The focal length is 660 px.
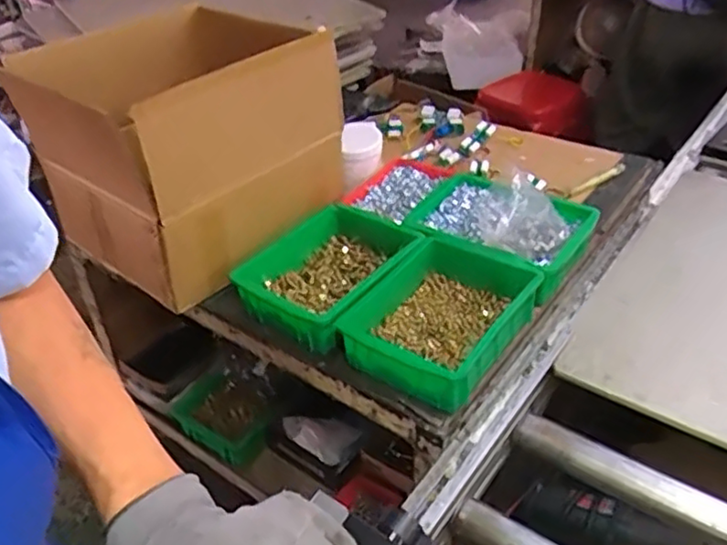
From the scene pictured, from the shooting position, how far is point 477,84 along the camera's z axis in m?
2.50

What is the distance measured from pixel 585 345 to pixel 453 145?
0.53 meters

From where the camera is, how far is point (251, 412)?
1.29 metres

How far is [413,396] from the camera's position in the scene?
81.7 cm

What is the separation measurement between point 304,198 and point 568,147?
561mm

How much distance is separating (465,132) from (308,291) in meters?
0.56

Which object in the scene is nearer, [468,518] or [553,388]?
[468,518]

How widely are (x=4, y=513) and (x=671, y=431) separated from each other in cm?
74.6

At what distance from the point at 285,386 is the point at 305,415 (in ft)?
0.24

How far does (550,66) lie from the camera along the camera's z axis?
248.7 centimetres

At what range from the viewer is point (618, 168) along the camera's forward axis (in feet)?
4.11

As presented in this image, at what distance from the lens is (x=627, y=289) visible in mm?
1012

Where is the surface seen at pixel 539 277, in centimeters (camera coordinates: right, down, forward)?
(23.5, 0.7, 90.3)

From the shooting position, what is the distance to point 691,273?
1046 mm

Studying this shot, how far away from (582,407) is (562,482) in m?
0.13

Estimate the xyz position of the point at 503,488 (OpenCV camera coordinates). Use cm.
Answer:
(19.5, 30.3, 93.8)

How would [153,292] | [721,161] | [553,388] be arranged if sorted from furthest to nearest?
[721,161] → [153,292] → [553,388]

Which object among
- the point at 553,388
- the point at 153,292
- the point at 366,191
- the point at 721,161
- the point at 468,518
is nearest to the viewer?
the point at 468,518

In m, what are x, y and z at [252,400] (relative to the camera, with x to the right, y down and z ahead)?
(-0.220, 0.253, 1.300)

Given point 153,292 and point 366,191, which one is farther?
point 366,191

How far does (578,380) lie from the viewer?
0.85 metres

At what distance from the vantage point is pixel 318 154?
43.40 inches
